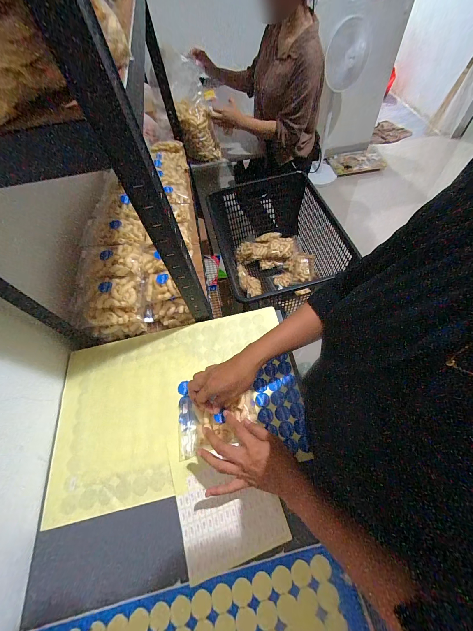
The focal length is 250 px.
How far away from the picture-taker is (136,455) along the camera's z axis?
1.577 ft

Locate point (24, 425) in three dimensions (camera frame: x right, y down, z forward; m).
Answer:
(-0.371, 0.194, 0.483)

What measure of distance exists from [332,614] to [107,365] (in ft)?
1.847

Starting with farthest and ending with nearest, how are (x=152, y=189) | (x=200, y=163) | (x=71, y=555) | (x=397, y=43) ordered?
(x=397, y=43), (x=200, y=163), (x=71, y=555), (x=152, y=189)

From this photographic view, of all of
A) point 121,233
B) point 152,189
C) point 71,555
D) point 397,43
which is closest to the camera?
point 152,189

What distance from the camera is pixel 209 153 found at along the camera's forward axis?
3.492 feet

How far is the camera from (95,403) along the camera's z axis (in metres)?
0.543

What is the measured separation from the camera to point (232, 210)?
105.3 centimetres

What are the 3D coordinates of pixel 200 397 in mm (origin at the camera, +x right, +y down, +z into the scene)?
(-58, 140, 441)

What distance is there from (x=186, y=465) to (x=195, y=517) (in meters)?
0.076

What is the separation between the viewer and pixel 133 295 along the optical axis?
567mm

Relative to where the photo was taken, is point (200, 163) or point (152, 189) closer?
point (152, 189)

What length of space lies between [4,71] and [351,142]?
8.576ft

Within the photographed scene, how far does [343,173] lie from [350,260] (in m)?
1.591

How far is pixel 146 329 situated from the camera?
618 mm

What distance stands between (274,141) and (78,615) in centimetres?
138.3

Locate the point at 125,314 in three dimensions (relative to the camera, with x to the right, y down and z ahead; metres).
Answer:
(-0.242, -0.005, 0.583)

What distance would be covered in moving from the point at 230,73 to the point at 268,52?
297mm

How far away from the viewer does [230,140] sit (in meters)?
1.042

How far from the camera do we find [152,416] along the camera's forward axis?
0.513m

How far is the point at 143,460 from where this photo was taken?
47.5 cm

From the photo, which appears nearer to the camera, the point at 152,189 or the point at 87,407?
the point at 152,189

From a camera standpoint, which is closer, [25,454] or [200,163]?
[25,454]
